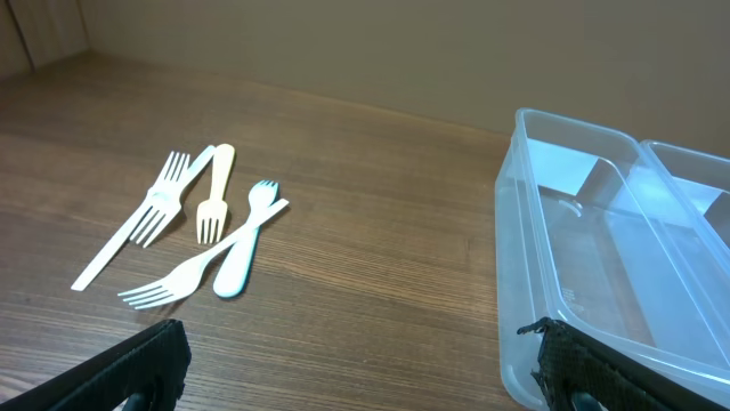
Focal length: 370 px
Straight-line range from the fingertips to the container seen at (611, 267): 38 cm.
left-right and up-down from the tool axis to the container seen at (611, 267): 25 cm right, 15 cm down.
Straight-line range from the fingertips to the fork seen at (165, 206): 30 cm.
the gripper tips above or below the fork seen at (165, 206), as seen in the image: Below.
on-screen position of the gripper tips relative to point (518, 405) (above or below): Above.
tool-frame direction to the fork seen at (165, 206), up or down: Down.
